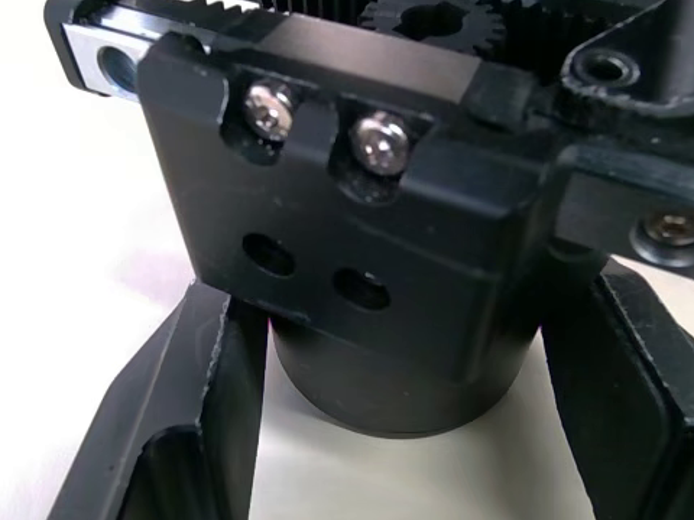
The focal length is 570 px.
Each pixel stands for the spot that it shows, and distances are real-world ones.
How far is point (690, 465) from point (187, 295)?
0.060 metres

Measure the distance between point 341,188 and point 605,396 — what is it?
0.140ft

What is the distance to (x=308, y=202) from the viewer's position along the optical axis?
0.052 metres

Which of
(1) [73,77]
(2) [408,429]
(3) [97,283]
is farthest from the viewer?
(3) [97,283]

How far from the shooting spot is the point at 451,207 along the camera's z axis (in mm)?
46

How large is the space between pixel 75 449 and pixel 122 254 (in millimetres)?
39

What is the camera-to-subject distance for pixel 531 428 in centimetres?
9.6

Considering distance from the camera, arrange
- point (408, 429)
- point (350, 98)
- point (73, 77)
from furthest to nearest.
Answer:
1. point (408, 429)
2. point (73, 77)
3. point (350, 98)

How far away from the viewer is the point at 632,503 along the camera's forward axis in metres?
0.064

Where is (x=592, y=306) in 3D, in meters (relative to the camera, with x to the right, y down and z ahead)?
(0.030, 0.006, 0.071)

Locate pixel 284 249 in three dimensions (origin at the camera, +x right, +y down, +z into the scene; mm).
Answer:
(-6, -1, 57)

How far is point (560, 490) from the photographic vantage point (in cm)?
9.0

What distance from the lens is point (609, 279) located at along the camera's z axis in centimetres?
7.1

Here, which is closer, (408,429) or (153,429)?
(153,429)

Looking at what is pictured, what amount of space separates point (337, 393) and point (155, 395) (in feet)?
0.090

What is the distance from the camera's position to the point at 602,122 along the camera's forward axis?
0.049 meters

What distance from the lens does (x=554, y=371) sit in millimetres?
80

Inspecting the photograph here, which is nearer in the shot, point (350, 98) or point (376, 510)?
point (350, 98)

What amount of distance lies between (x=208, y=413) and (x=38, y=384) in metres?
0.054

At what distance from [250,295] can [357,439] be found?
0.140ft

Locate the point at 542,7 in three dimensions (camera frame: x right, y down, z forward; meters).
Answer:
(0.023, -0.030, 0.065)

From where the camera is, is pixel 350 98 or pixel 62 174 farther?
pixel 62 174

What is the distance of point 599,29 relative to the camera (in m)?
0.065
